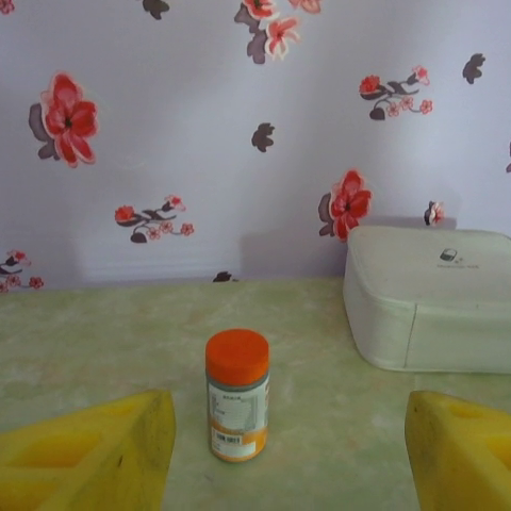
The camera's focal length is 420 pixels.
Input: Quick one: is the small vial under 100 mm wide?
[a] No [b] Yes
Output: [b] Yes
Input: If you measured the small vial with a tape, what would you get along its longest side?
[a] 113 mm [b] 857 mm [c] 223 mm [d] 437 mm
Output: [a] 113 mm
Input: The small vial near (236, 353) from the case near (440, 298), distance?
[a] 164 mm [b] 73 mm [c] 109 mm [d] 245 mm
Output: [d] 245 mm
